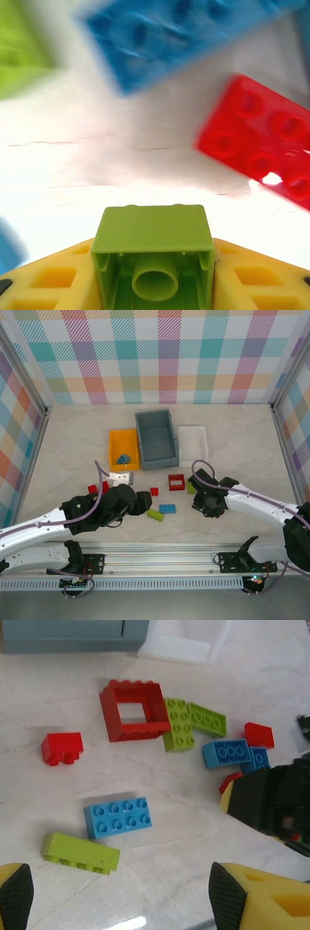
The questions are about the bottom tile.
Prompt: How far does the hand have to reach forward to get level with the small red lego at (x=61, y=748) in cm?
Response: about 17.3 cm

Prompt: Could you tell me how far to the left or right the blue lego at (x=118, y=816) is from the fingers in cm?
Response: left 0.1 cm

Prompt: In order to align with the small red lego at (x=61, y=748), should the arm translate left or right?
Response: left

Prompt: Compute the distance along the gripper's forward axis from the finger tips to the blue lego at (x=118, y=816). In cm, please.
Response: about 16.3 cm

